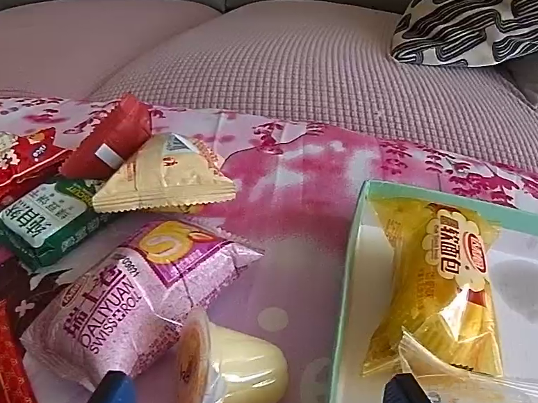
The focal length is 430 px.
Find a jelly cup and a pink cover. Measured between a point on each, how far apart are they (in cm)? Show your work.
Jelly cup: at (226, 369), depth ~ 14.7 cm
Pink cover: at (262, 50), depth ~ 45.4 cm
Gap across the image ~ 28.6 cm
Depth gap = 45.4 - 14.7 = 30.7 cm
Distance = sqrt(gap across the image**2 + depth gap**2) = sqrt(28.6**2 + 30.7**2) = 42.0 cm
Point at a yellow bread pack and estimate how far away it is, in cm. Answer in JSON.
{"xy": [443, 274], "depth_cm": 15.5}
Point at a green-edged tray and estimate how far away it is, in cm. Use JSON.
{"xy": [333, 385], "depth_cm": 14.4}
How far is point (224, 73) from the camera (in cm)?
41.3
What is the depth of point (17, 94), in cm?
44.1
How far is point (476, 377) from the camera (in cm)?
13.6
